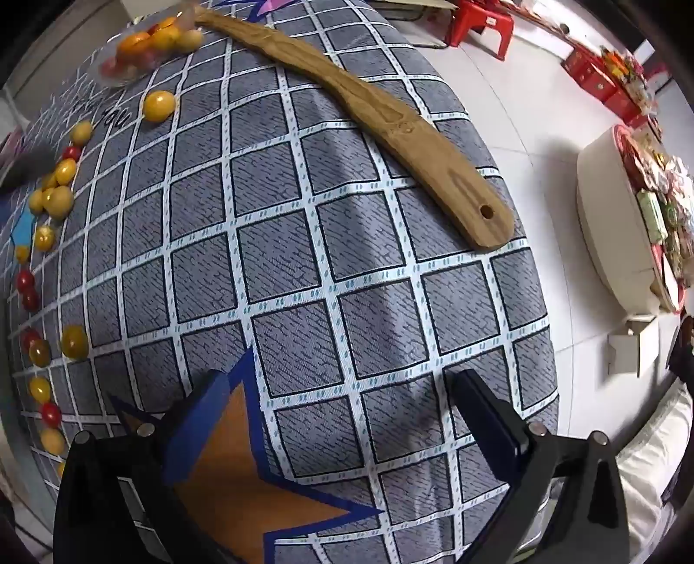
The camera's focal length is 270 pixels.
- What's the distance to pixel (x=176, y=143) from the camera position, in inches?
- Relative to the camera, pixel (x=176, y=143) sits at a depth of 4.8 in.
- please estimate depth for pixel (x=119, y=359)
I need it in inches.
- The distance between the lens and pixel (x=119, y=359) is 4.3 in.
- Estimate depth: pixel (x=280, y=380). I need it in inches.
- The estimated depth of pixel (x=280, y=380) from the camera is 4.3 in.
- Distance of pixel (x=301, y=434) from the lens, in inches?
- The distance from the camera to pixel (x=301, y=434) is 4.2 in.
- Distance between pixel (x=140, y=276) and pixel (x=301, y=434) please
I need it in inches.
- Between pixel (x=140, y=276) and pixel (x=301, y=434), the distance is 4.5 in.
